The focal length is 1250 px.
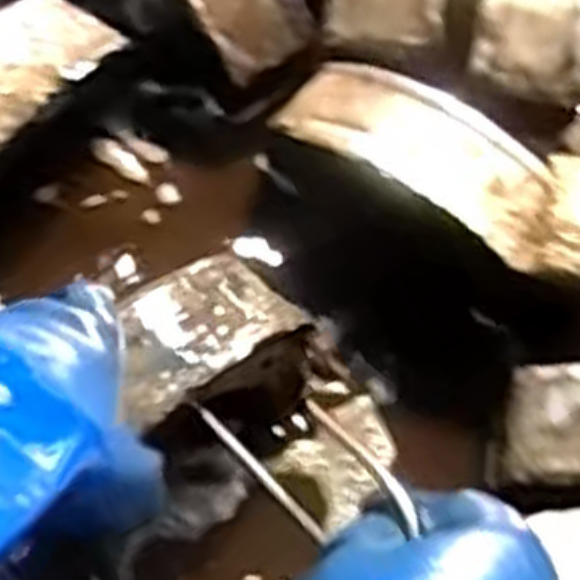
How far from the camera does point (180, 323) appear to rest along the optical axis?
552 millimetres

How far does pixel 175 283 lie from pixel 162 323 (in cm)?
2.8

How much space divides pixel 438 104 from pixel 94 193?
184 millimetres

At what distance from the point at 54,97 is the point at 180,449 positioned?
0.189 m

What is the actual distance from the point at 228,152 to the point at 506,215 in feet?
0.519

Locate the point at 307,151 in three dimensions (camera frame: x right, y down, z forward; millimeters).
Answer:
(9, -72, 650)

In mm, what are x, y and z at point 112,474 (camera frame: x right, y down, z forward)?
(-68, 70, 474)

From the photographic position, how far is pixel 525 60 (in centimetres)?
66.7

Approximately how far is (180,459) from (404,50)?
0.835 ft

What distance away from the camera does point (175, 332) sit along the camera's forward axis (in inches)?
21.64

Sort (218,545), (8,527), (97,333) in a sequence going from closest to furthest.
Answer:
(8,527) < (97,333) < (218,545)

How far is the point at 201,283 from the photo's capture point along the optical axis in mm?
577

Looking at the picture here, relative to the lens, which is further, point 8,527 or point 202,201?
point 202,201

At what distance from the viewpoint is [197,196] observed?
665 millimetres

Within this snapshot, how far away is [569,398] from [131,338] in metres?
0.194

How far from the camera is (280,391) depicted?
0.600m

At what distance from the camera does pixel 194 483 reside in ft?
1.941

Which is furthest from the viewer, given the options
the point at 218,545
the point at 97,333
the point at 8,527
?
the point at 218,545

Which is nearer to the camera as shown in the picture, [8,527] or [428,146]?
[8,527]

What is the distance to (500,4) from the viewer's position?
68.1cm

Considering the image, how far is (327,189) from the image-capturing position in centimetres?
65.4

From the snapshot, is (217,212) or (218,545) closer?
(218,545)

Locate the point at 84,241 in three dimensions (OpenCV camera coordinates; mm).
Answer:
(-106, -25, 645)
